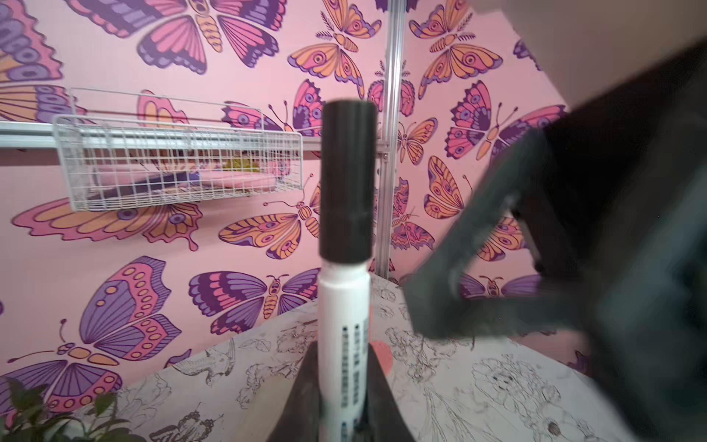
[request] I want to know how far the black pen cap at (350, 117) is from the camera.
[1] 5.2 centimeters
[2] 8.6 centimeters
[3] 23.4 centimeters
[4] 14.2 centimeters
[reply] 1
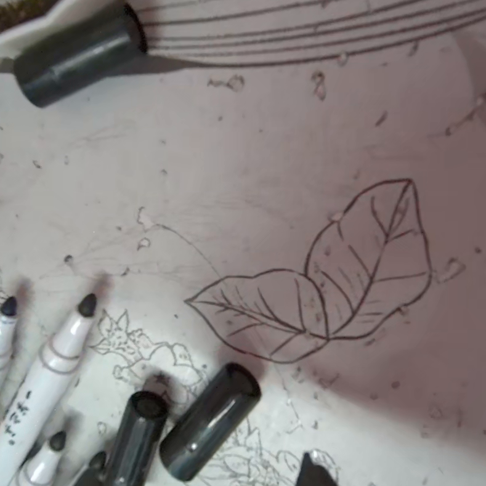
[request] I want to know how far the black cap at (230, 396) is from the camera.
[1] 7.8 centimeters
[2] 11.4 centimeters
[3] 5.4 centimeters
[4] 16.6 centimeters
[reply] 2
